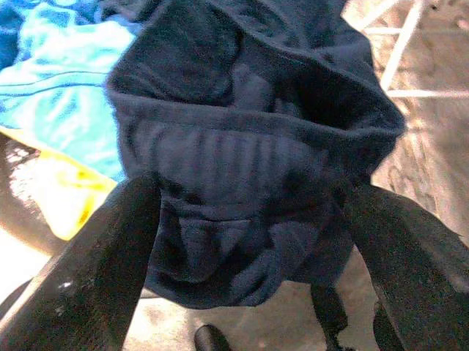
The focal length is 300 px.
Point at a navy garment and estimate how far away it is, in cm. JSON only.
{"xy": [251, 104], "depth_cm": 13.2}
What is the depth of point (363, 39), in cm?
21.9
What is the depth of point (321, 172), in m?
0.10
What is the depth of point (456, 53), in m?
0.91
